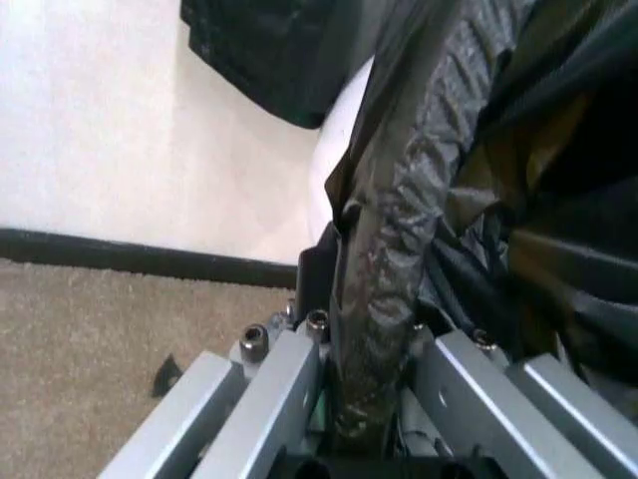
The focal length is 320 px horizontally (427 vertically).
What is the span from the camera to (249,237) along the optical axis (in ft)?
1.791

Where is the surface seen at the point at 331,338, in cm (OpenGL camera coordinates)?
(0.4, -2.1, -9.5)

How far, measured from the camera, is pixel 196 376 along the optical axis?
0.077 metres

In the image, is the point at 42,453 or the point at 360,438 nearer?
the point at 360,438

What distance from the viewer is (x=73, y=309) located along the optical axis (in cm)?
45.8

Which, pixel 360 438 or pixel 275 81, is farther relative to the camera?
pixel 275 81

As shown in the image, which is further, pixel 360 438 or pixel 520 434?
pixel 360 438

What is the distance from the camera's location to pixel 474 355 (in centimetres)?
7.9

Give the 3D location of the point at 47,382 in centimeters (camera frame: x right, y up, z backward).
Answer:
(-34.7, -13.5, -40.9)

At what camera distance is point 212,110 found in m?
0.384

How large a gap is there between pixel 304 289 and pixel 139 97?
12.99 inches

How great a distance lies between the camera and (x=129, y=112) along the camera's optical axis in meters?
0.360

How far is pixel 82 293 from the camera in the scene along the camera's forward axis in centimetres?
47.2

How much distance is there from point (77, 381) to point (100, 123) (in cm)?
26.0

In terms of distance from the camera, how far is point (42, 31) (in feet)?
0.957

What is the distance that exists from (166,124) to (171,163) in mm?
47

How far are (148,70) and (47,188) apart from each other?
0.617 ft
